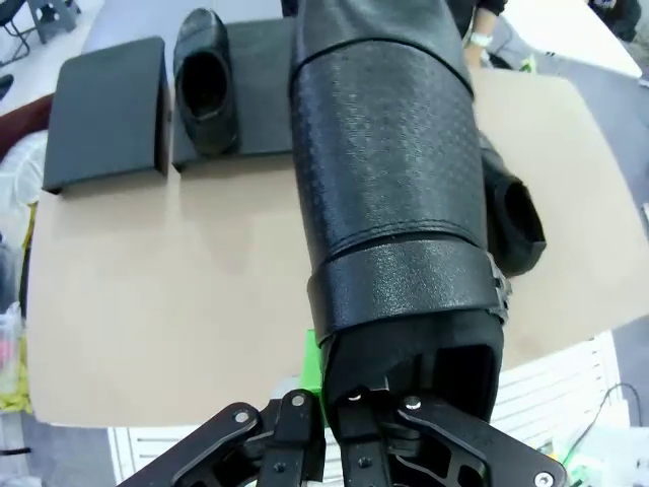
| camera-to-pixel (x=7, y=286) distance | 1174 mm. |
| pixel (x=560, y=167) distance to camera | 612 mm. |
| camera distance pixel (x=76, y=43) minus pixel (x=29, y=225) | 532 mm. |
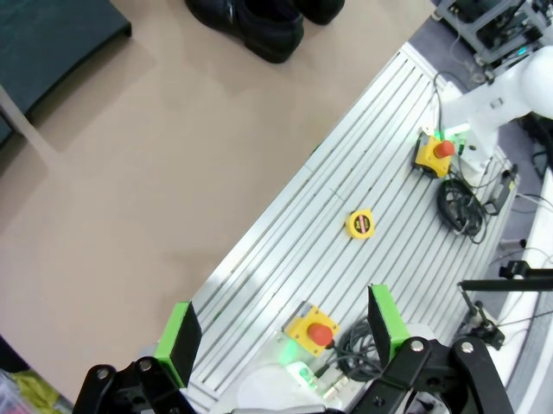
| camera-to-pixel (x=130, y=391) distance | 85 mm. |
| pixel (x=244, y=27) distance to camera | 434 mm. |
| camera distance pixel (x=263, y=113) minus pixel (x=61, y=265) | 108 mm. |
